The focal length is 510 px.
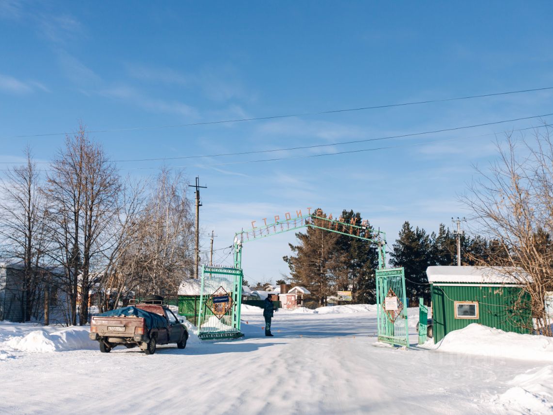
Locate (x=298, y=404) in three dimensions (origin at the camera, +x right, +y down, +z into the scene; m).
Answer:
(0.35, 3.15, 8.21)

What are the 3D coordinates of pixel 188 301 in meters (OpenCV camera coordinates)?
(-5.46, 5.86, 31.79)

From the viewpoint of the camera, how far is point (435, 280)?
21.4 meters

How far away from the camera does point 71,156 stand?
24120 millimetres

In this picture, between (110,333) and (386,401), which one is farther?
(110,333)

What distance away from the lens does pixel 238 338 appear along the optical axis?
24227 mm

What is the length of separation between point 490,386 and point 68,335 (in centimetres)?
1256

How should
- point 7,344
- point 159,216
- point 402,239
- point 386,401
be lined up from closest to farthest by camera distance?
point 386,401
point 7,344
point 159,216
point 402,239

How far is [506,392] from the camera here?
9.35 metres

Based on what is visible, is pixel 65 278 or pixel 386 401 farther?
pixel 65 278

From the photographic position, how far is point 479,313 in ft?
69.6

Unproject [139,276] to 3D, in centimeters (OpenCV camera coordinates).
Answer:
(-722, 362, 2684)

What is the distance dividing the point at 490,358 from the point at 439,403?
9.54 metres

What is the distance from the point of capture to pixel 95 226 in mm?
23979

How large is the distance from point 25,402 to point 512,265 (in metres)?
18.1

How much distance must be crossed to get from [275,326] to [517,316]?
1828 centimetres

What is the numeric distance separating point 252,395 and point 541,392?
505 cm

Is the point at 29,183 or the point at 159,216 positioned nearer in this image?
the point at 29,183

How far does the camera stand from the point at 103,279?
24.9 m

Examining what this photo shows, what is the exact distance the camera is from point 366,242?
213 ft

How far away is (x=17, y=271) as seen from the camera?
28.1 meters

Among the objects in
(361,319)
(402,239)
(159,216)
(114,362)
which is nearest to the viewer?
(114,362)

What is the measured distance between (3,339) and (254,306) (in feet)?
147
